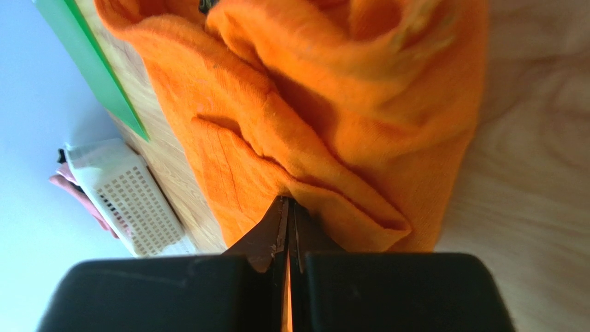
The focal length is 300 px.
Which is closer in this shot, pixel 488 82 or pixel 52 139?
pixel 488 82

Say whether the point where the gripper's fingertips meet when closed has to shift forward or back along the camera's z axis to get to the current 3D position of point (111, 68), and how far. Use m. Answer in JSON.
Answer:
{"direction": "forward", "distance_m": 0.201}

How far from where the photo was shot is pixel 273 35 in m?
0.094

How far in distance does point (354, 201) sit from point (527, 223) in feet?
0.158

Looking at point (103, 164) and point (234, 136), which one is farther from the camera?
point (103, 164)

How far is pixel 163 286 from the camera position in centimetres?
3.2

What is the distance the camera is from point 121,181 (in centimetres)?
53.8

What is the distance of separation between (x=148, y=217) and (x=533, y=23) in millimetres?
638

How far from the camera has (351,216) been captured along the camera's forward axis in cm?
10.5

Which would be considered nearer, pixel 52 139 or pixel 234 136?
pixel 234 136

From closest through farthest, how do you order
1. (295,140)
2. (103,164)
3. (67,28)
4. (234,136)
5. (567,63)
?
(567,63) < (295,140) < (234,136) < (67,28) < (103,164)

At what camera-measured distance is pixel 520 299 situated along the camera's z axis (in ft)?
0.276

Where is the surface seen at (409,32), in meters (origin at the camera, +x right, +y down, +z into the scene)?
(0.026, -0.030, 0.066)

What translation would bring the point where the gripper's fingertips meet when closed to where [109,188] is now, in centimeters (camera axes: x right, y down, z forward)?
(-32.1, 2.5, 37.2)

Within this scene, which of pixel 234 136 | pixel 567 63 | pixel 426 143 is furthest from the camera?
pixel 234 136

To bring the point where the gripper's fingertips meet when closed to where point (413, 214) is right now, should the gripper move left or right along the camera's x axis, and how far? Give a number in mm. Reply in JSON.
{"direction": "right", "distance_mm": 40}

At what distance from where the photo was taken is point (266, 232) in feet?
0.306

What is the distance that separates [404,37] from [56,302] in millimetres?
76

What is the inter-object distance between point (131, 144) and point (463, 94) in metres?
0.642

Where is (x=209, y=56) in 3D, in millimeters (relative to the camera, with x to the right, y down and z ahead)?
(-34, -45, 123)

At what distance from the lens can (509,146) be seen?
2.56 inches

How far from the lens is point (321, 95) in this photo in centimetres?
9.6

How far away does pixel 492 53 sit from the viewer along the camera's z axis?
0.059 metres

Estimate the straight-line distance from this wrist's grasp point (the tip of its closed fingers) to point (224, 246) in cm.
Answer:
29.5

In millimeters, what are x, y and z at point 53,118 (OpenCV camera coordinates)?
(-505, -98, 624)

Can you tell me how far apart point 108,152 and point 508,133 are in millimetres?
657

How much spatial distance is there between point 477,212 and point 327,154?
48 mm
